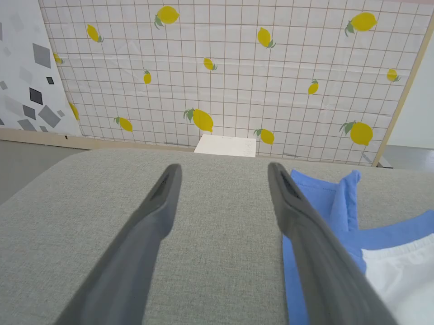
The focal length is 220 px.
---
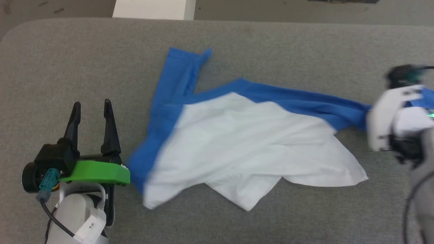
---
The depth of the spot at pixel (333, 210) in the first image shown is 24.7 cm.
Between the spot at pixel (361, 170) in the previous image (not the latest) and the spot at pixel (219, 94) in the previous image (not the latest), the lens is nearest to the spot at pixel (361, 170) in the previous image (not the latest).
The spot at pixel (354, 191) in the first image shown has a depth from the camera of 26.8 cm.
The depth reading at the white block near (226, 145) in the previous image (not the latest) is 83.3 cm.
